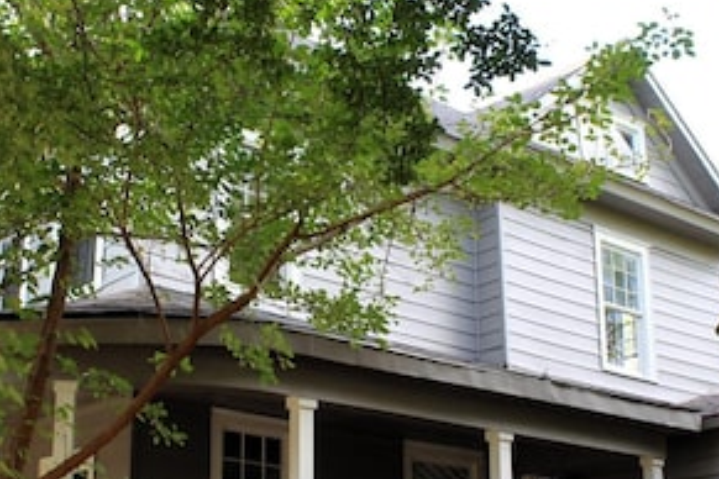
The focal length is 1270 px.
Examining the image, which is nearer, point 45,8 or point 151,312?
point 45,8

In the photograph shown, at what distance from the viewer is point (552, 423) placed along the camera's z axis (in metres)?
12.0

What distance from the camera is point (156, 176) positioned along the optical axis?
751cm

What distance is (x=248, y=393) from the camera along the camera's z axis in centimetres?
1006

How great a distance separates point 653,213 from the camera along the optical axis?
15.6m

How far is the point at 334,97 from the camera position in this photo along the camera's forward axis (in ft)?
21.1

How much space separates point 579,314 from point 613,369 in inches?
30.2

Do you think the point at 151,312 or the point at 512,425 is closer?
the point at 151,312

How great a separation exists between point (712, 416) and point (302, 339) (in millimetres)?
5272

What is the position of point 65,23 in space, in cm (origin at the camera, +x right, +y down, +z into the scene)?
(-181, -133, 789)

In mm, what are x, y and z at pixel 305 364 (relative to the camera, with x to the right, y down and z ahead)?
(-431, 991, 10067)

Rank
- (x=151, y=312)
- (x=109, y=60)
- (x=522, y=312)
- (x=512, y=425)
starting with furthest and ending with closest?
1. (x=522, y=312)
2. (x=512, y=425)
3. (x=151, y=312)
4. (x=109, y=60)

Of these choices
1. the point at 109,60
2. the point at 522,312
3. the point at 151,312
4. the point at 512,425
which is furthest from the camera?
the point at 522,312

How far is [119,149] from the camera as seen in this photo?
718 centimetres

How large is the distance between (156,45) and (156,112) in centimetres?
82

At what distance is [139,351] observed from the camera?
966cm

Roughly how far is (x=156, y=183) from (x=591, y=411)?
595 centimetres

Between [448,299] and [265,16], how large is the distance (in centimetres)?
796

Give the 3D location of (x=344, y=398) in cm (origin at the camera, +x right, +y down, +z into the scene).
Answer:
(-12, 130, 1033)

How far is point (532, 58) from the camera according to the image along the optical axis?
19.8ft

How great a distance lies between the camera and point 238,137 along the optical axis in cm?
779

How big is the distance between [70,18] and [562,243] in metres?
8.15

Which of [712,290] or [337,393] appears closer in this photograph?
[337,393]
